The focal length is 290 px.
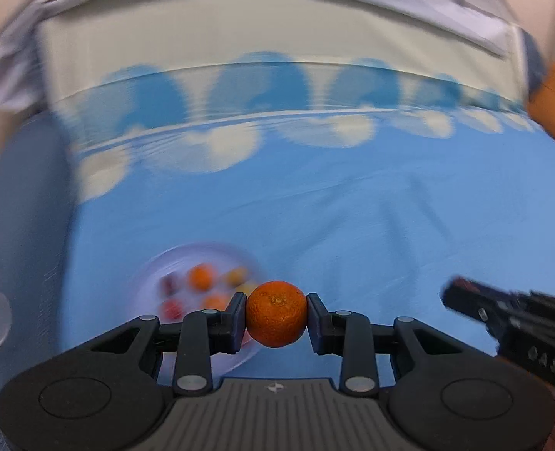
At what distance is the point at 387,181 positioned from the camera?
53.9 centimetres

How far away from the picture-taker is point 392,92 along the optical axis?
72.9 cm

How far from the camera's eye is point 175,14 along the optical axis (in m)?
0.461

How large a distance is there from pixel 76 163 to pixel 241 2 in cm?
51.1

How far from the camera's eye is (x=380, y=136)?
65.2 cm

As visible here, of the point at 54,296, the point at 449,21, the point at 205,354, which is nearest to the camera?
the point at 205,354

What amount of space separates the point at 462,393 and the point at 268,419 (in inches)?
1.78

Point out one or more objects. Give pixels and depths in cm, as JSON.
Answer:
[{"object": "plate", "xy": [148, 277], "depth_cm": 37.4}, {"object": "orange", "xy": [277, 314], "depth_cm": 12.7}]

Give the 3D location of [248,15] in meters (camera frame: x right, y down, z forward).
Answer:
(-0.066, -0.468, 0.513)

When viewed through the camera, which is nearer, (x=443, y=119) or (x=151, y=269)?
(x=151, y=269)

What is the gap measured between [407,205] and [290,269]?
10.17 inches

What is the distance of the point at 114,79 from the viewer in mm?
487

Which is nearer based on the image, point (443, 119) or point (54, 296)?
point (54, 296)

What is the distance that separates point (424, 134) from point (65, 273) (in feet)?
2.843

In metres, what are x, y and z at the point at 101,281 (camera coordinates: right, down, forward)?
(-0.272, 0.086, 0.375)

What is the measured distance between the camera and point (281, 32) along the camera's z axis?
21.97 inches

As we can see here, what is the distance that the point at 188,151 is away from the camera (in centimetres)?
59.3

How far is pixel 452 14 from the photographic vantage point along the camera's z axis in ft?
1.948
